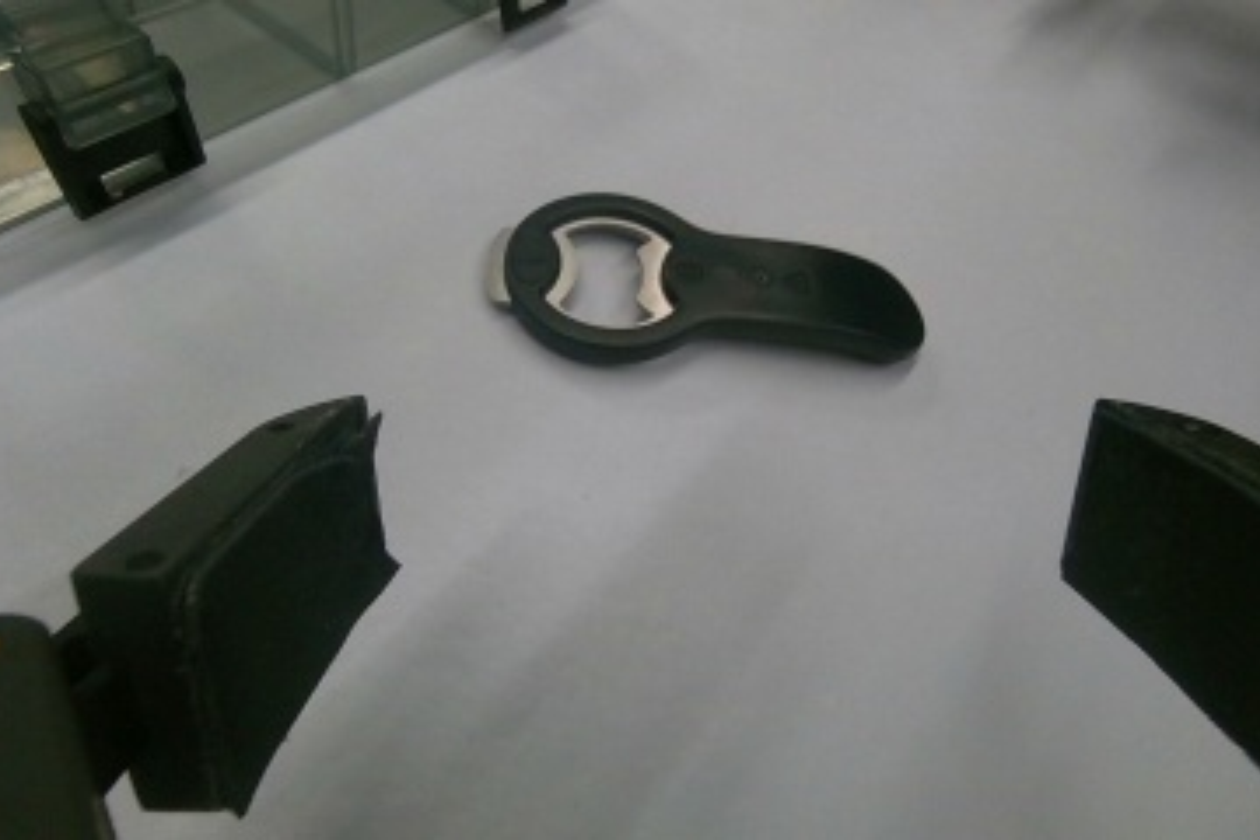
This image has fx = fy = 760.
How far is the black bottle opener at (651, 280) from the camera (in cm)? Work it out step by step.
True span ~ 9.5 cm
Endpoints: (491, 280), (897, 280)
Span in pixels = 897 - 491 = 406 px
Distance from the camera = focal length * true span / span in pixels = 760 * 9.5 / 406 = 17.8 cm
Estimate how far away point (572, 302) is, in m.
0.168
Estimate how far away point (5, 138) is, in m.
0.138
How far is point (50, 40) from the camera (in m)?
0.129
